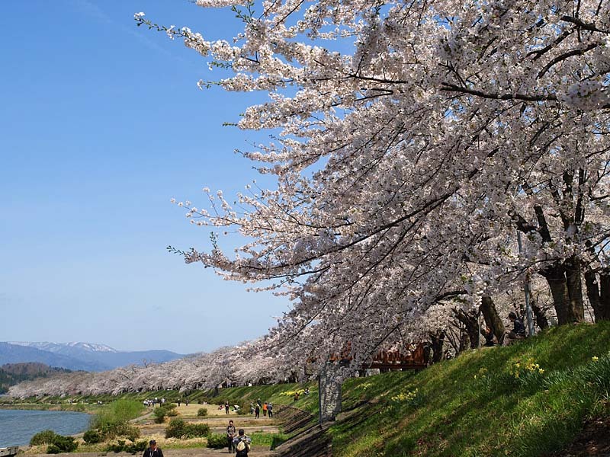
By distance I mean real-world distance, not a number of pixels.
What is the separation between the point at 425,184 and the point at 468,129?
0.78 meters

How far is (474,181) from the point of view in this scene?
5.48 meters

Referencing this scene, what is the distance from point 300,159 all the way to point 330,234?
6.68ft

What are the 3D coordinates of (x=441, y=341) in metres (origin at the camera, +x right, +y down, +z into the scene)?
(6.47, 5.38, 22.66)

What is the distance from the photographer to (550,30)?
24.2 feet

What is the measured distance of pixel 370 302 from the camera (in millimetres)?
7961

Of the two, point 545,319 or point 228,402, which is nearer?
point 545,319

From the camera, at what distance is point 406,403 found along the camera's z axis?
504 inches

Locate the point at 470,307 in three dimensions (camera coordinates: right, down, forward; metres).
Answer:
(1.63, 0.78, 4.68)

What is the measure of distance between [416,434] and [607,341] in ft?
12.6

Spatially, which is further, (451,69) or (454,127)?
(454,127)

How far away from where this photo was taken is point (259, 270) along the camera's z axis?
21.6 ft

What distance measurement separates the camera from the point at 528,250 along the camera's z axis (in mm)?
5449

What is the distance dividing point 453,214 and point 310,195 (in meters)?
2.46

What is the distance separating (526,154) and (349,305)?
148 inches

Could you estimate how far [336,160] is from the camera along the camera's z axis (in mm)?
6523

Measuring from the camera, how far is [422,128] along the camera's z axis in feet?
17.2

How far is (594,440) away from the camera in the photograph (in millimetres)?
4863

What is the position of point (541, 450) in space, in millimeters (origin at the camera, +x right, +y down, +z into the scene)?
(2667, 2504, 5371)

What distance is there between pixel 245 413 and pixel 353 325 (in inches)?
1715

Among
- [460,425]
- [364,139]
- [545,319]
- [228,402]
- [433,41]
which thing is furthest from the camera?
[228,402]

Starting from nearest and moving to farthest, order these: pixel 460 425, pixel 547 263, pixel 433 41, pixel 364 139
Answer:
1. pixel 433 41
2. pixel 364 139
3. pixel 547 263
4. pixel 460 425

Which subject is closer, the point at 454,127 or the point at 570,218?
the point at 454,127
